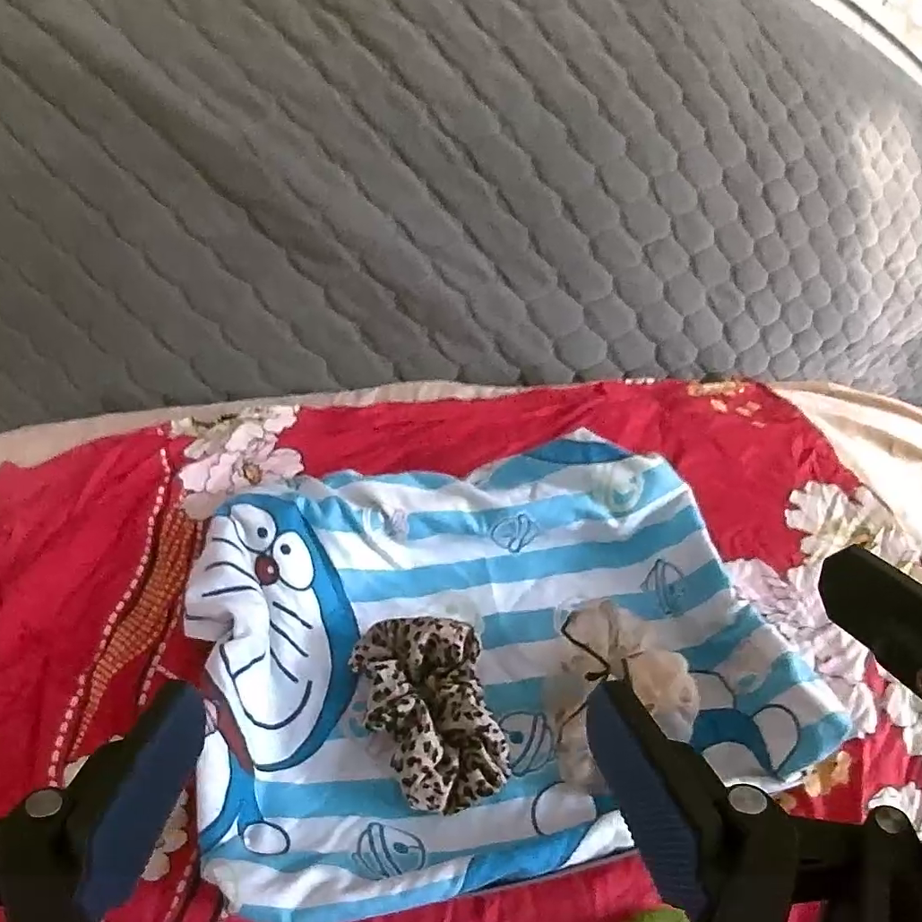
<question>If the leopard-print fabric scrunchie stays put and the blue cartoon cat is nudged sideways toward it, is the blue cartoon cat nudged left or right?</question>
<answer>right</answer>
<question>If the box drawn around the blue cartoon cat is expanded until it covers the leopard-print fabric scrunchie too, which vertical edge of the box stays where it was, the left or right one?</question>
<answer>left</answer>
